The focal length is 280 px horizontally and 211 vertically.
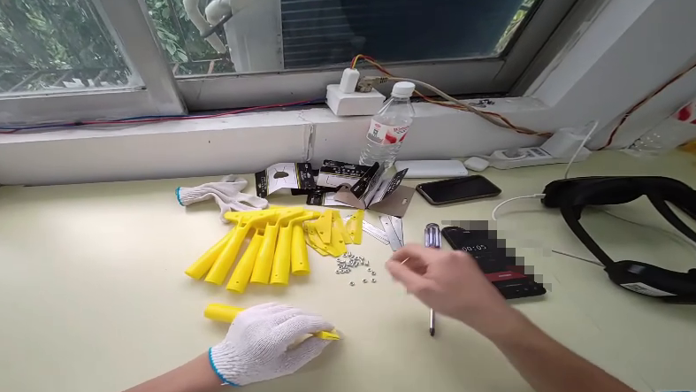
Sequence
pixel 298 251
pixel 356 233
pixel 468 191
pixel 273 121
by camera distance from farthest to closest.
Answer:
1. pixel 468 191
2. pixel 273 121
3. pixel 356 233
4. pixel 298 251

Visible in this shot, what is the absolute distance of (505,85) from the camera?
0.740 m

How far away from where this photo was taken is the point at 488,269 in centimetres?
47.8

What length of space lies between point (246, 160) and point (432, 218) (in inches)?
15.55

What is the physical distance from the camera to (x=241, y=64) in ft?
2.309

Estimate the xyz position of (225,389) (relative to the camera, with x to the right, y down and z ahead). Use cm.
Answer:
(-12.8, 27.7, 24.8)

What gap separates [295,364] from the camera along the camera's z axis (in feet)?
0.882

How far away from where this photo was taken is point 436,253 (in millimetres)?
334

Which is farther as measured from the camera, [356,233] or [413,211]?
[413,211]

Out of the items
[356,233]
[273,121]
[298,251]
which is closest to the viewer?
[298,251]

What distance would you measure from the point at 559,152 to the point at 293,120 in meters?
0.558

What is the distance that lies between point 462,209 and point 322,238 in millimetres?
279

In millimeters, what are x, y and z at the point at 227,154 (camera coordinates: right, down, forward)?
(-248, -116, 562)

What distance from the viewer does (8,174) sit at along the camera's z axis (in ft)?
1.516

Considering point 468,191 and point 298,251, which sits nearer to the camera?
point 298,251

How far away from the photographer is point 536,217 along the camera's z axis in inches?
23.04

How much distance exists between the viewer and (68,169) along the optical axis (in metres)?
0.492

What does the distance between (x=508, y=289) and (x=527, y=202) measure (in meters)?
0.259

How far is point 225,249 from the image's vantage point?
0.416 m

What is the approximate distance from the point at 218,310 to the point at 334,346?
0.552 ft

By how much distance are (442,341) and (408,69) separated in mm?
685

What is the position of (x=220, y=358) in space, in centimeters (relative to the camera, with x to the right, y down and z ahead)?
(-14.2, 24.5, 26.8)
